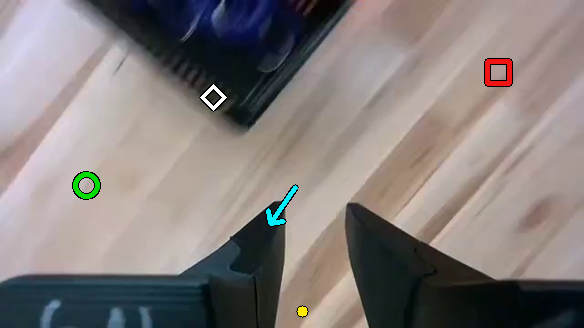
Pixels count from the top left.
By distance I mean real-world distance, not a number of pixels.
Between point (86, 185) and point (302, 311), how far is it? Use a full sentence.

Measured point to point, point (302, 311) and point (86, 185) are 21.4 cm apart.

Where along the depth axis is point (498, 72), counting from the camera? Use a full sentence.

The picture puts point (498, 72) at a depth of 24.5 cm.

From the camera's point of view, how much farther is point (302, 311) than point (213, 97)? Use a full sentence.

The range offset of point (302, 311) beyond point (213, 97) is 9.2 cm.

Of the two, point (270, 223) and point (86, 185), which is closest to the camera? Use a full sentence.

Between point (270, 223) and point (86, 185), the one that comes first in depth is point (270, 223).

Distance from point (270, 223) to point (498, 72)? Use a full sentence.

The distance separating point (498, 72) and point (270, 223) is roughly 25.7 cm.

